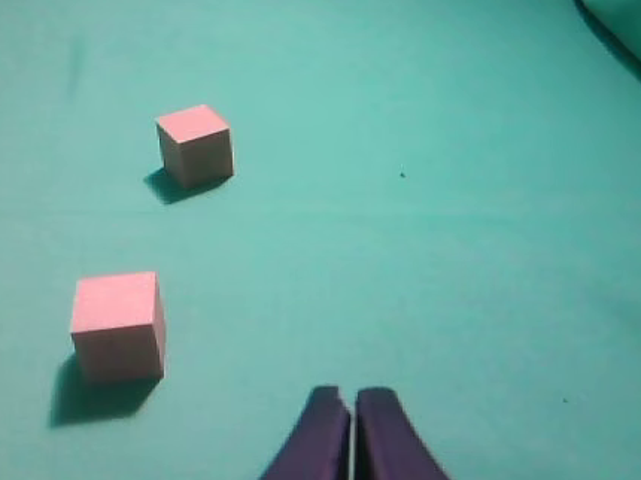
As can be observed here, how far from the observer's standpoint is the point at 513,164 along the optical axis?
41.5cm

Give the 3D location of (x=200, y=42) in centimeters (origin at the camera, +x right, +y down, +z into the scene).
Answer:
(-8.8, -14.6, 54.3)

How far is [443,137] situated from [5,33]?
34.2cm

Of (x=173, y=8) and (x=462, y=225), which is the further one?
(x=173, y=8)

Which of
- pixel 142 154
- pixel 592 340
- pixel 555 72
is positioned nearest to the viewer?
pixel 592 340

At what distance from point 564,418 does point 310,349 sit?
0.339ft

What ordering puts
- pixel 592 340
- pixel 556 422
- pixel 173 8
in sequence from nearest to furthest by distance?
pixel 556 422
pixel 592 340
pixel 173 8

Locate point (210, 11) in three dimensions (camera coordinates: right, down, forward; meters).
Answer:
(-0.088, -0.184, 0.588)

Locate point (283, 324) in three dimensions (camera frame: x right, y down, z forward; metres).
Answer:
(-0.016, 0.036, 0.317)

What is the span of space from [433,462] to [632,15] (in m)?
0.52

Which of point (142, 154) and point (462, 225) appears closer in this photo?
point (462, 225)

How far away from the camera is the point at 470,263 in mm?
349

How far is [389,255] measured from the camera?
35.4 centimetres

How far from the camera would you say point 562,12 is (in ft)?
1.90

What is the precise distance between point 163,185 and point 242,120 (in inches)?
3.19

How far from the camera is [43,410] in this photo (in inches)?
11.13

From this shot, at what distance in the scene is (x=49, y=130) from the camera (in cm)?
44.3

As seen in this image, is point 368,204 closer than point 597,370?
No

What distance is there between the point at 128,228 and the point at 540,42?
0.34m

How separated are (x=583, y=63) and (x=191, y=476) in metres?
0.40

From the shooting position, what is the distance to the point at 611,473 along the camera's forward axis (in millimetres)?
260

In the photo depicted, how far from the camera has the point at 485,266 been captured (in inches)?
13.71

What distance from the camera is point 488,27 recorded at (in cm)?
56.3
